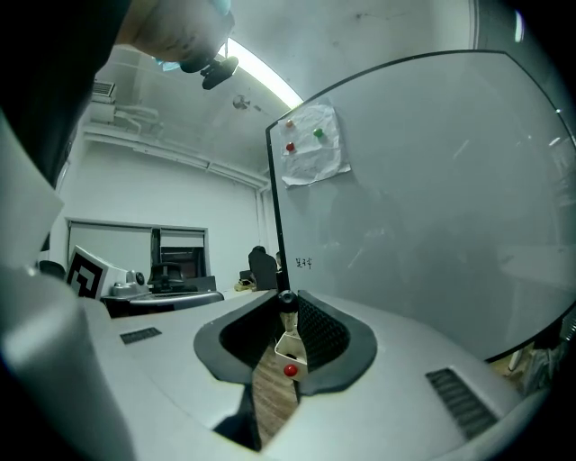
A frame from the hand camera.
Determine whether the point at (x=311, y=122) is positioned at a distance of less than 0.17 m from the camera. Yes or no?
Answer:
no
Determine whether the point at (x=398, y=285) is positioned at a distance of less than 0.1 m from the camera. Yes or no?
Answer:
no
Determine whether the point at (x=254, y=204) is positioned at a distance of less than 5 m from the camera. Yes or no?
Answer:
yes
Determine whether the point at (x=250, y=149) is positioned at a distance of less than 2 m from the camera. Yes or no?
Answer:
no
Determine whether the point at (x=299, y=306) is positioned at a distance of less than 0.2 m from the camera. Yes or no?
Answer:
yes
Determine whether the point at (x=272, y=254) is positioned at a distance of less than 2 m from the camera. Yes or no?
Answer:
no
